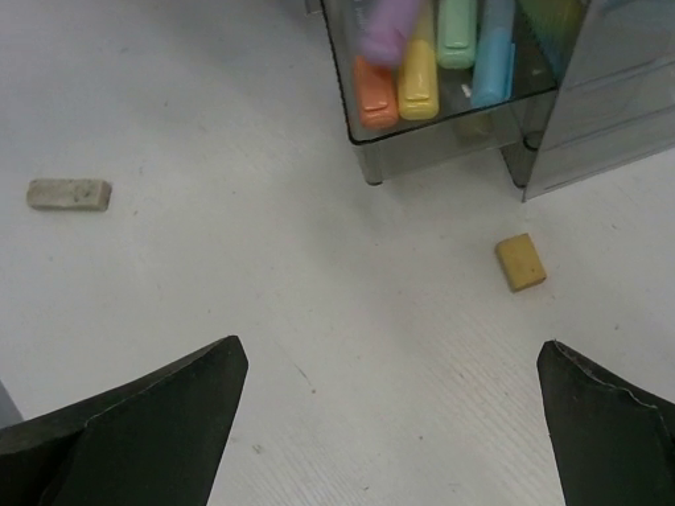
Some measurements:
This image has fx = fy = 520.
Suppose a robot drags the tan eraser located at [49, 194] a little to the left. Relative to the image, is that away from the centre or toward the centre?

Away from the centre

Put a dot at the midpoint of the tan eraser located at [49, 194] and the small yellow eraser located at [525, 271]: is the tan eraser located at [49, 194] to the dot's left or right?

Left

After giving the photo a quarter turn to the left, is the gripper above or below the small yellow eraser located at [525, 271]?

Below

